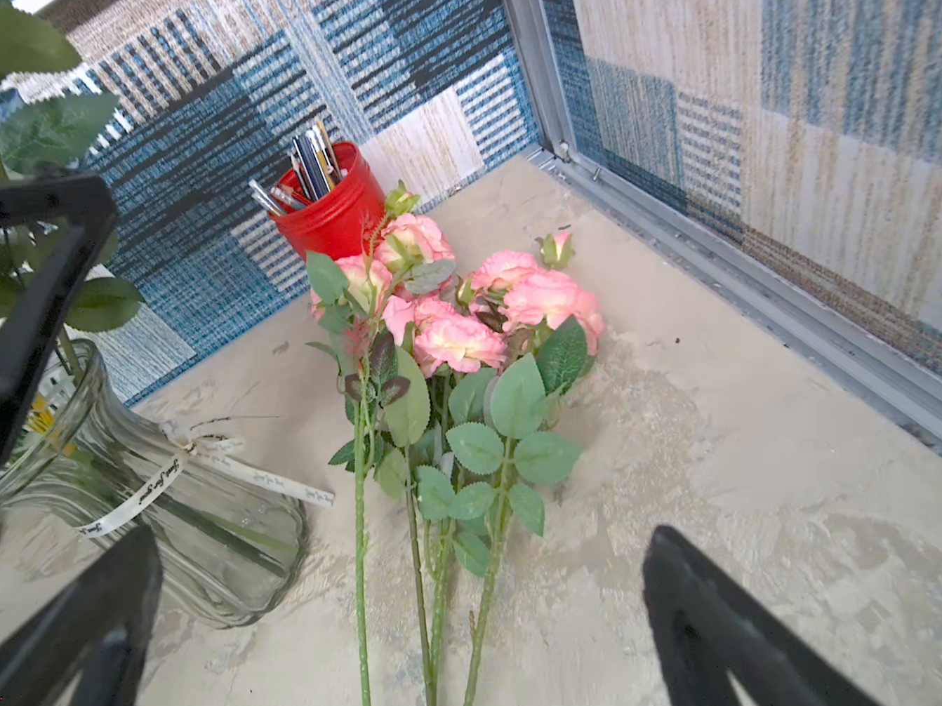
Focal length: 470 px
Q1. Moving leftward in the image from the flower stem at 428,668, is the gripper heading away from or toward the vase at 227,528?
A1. toward

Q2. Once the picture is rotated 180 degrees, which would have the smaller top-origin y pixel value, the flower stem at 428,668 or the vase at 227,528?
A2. the flower stem

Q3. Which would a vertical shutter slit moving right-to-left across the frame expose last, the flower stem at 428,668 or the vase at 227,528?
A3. the vase

